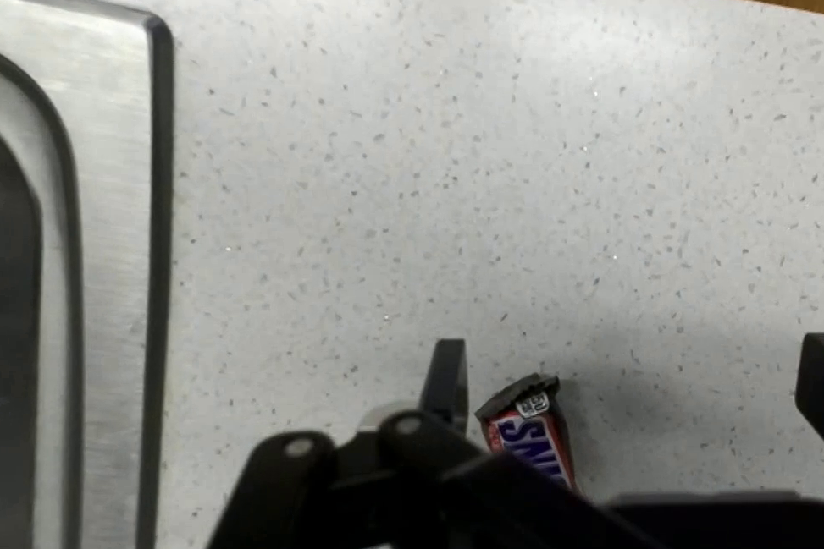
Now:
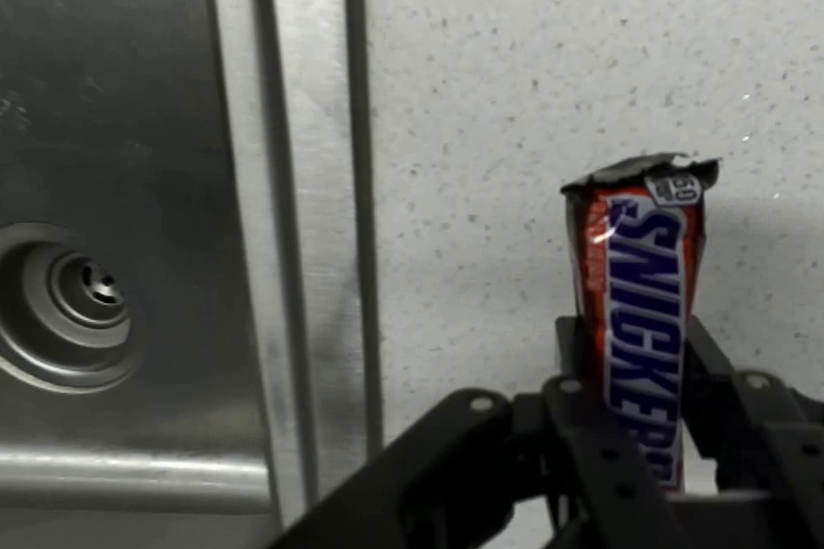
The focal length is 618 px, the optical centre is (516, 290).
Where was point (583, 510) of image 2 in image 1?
on the gripper
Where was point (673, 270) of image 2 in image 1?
moved
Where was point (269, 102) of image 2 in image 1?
[70, 452]
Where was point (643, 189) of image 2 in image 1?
moved
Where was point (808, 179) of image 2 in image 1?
hidden
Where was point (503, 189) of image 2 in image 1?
hidden
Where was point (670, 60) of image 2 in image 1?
hidden
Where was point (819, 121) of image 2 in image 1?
hidden
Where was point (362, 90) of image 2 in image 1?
[153, 449]
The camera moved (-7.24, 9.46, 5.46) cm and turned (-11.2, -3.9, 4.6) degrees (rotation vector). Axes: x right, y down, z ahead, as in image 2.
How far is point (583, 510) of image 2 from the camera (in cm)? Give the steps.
Match in image 1: it moves with the camera, so can't triangulate
Depth: about 8.8 cm
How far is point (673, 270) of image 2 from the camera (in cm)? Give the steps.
Match in image 1: it moved, so can't triangulate
Depth: about 13.7 cm
